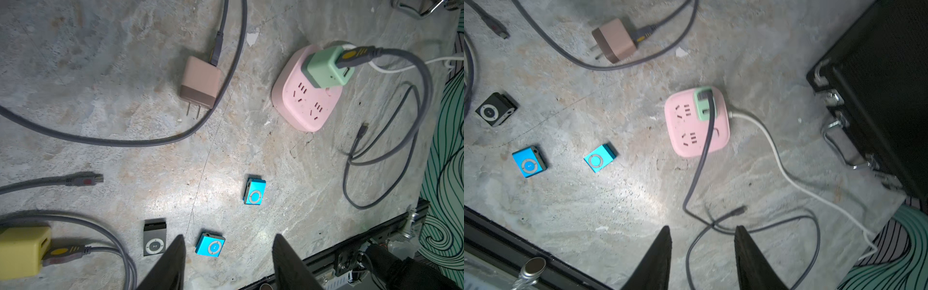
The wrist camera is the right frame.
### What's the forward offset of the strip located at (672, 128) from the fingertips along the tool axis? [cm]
17.6

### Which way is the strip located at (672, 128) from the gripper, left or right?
left

